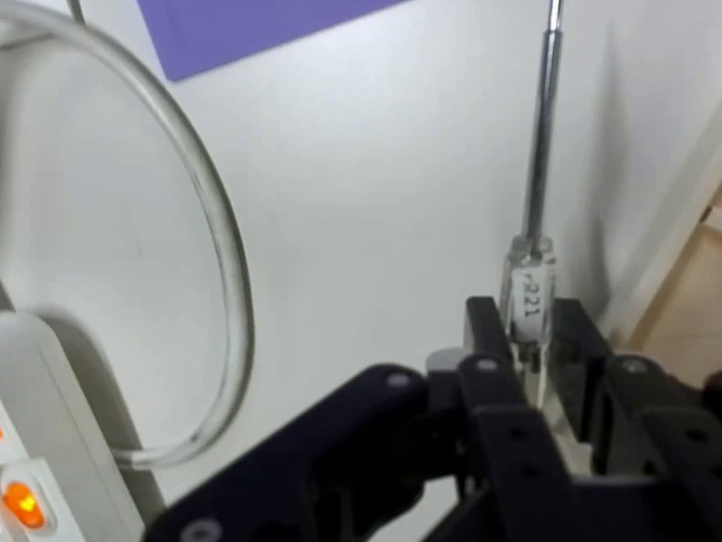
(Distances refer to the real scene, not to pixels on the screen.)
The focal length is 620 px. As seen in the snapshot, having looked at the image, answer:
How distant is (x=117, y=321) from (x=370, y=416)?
21.0cm

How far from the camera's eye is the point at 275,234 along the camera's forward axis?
0.847 ft

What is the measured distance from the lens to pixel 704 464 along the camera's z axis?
8.7cm

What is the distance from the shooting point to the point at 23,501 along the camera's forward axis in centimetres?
27.4

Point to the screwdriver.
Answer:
(541,147)

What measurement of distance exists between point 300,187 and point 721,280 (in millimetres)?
163

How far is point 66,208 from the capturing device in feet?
0.913

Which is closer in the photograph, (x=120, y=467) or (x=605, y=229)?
(x=605, y=229)

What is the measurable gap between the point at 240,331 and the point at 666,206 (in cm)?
17.5

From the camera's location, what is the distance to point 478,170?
0.231 meters

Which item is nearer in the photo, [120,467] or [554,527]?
[554,527]

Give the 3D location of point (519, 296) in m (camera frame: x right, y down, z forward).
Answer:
(0.041, 0.007, 0.160)

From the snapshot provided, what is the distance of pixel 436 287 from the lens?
0.247 meters

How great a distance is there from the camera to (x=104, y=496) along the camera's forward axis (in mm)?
289

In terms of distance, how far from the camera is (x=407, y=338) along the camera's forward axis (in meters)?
0.256

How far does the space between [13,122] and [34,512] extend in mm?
163

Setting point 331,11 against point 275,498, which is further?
point 331,11

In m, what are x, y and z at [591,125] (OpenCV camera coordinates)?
(0.082, -0.052, 0.217)
